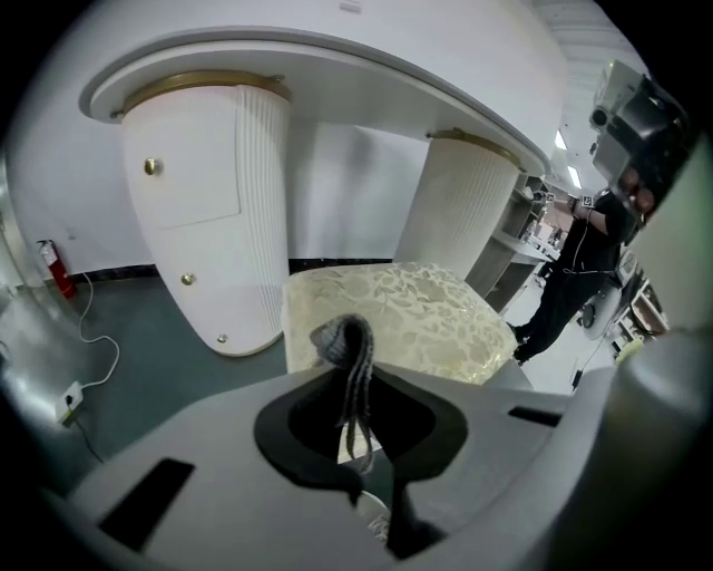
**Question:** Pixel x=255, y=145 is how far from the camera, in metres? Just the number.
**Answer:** 0.221

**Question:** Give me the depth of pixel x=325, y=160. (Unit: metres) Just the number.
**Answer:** 0.595

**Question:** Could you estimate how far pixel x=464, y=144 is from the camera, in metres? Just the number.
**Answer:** 0.297

